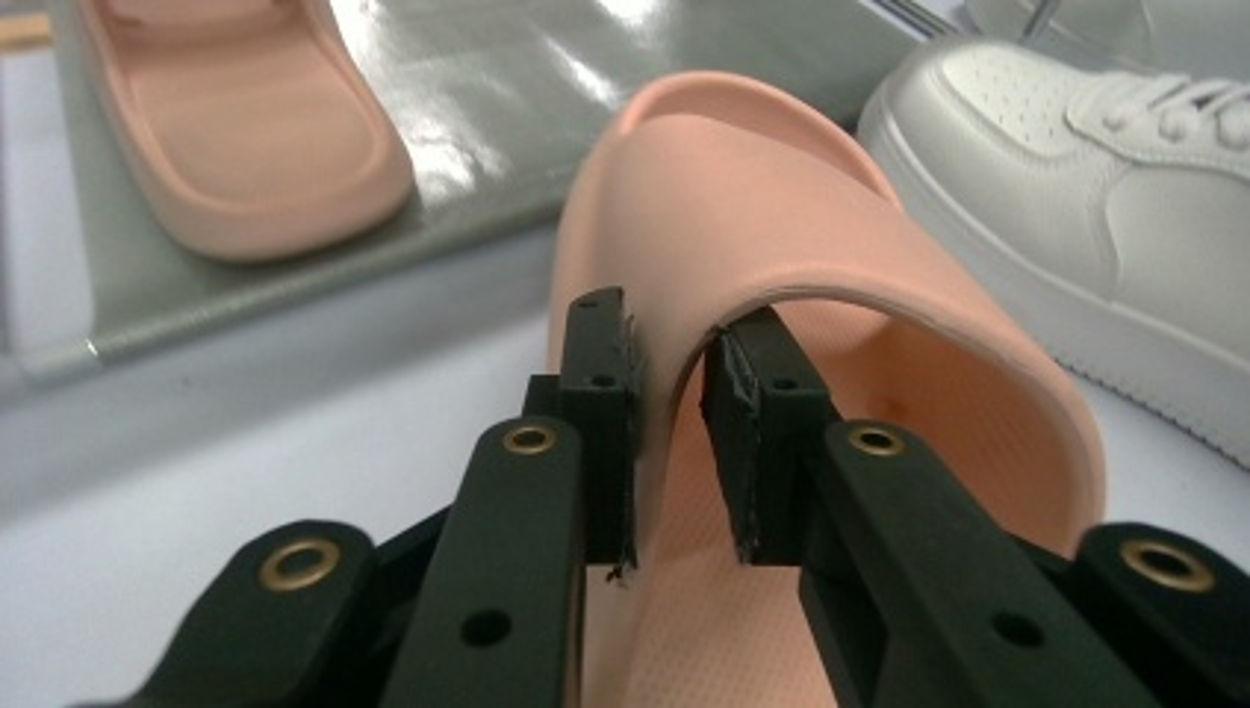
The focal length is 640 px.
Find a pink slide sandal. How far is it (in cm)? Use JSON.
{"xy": [263, 146], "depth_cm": 21.7}
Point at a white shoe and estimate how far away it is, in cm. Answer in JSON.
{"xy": [1068, 169], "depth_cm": 21.8}
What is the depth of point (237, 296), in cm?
21.5
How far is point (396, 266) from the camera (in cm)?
23.3
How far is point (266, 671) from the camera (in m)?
0.049
